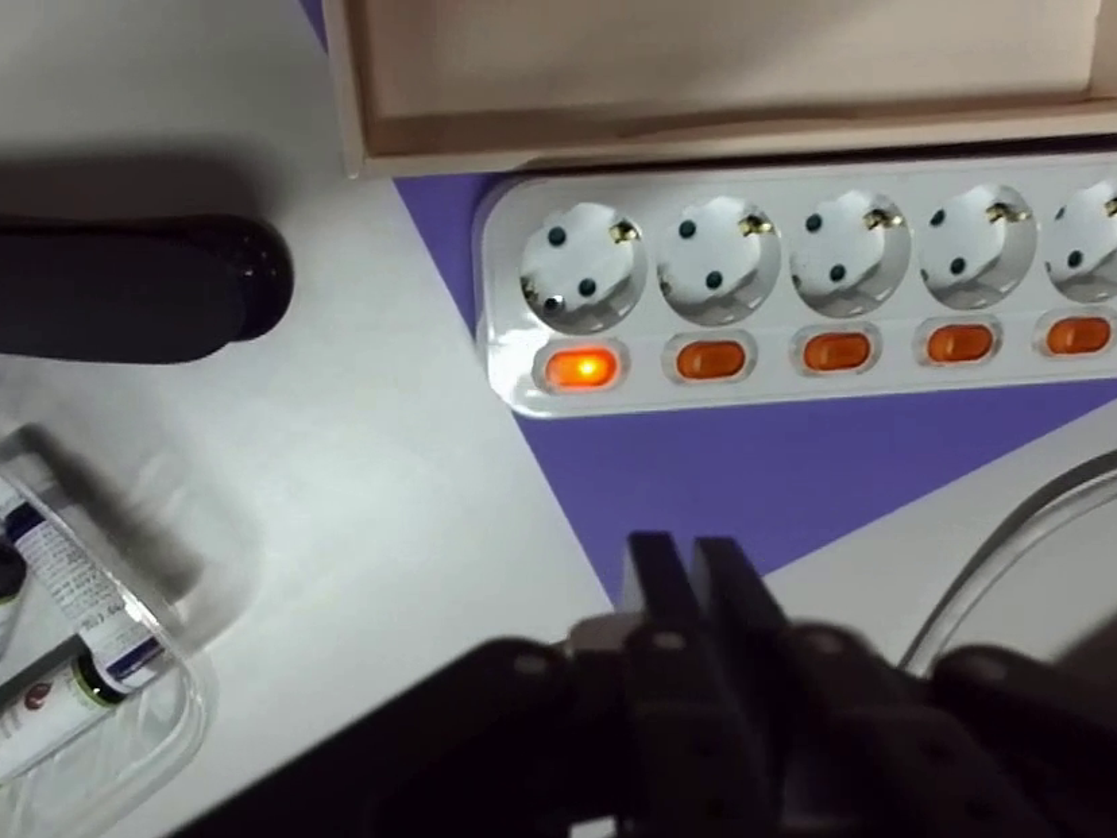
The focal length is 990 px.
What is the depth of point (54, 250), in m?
0.264
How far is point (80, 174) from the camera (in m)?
0.306
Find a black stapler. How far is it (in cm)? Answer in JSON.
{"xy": [47, 286], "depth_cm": 26.5}
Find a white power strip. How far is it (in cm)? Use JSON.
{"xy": [916, 309], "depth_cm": 31.4}
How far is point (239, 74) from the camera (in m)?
0.302
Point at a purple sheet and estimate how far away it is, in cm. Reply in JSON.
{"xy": [777, 471], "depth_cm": 37.2}
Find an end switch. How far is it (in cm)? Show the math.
Position in the image: (580, 366)
Edge pixels: (544, 368), (618, 368)
Apparent size = 618 - 544 = 74 px
Actual size ~ 2.3 cm
Depth = focal length * actual size / apparent size = 990 * 2.3 / 74 = 30.8 cm
